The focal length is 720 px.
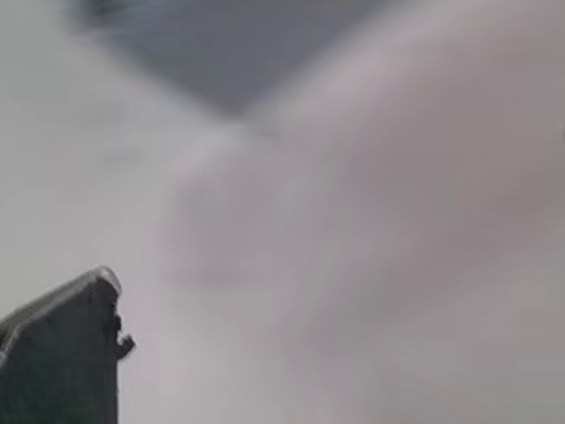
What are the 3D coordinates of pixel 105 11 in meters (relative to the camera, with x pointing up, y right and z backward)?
(0.035, -0.031, -0.124)

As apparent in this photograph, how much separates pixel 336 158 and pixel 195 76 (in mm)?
28

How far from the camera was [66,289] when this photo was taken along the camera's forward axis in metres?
0.095

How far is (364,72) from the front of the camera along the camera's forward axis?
0.123 meters

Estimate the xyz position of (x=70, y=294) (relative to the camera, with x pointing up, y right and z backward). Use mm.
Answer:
(-11, -27, -94)

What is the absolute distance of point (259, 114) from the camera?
125 mm

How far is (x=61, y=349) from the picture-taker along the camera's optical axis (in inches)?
3.41

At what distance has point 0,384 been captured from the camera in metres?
0.074

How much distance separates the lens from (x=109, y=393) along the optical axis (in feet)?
0.307

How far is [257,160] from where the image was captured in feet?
0.409

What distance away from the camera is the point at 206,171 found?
0.411ft

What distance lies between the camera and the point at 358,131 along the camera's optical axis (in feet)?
0.403

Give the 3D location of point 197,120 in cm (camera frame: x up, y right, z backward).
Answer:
(1.6, -1.5, -12.6)
